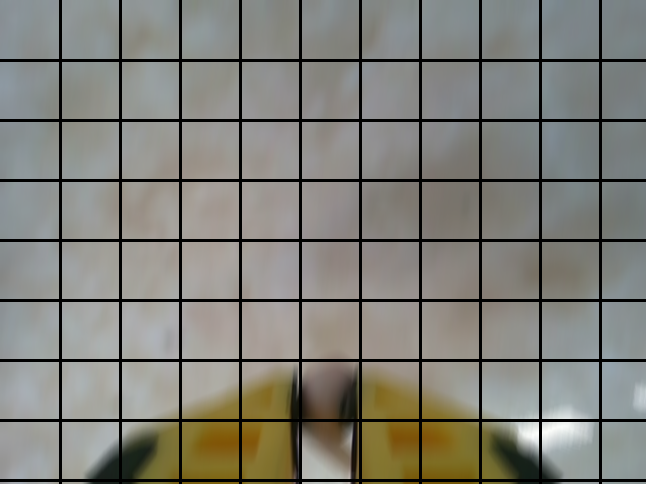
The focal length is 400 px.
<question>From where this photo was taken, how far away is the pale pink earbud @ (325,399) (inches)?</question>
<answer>3.4</answer>
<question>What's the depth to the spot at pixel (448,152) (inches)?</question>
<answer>5.9</answer>
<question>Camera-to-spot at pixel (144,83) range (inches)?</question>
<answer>7.8</answer>
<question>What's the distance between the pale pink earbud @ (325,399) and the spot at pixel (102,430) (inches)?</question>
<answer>7.6</answer>
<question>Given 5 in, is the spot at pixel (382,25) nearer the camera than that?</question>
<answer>No</answer>
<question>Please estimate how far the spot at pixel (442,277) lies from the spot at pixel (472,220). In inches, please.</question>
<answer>1.0</answer>
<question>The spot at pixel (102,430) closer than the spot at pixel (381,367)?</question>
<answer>No</answer>
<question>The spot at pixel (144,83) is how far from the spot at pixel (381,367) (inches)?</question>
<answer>7.0</answer>
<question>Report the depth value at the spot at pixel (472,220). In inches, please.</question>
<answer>5.8</answer>
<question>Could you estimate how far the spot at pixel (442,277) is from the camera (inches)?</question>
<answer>6.0</answer>
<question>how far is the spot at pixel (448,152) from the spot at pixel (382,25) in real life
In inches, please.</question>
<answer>2.2</answer>
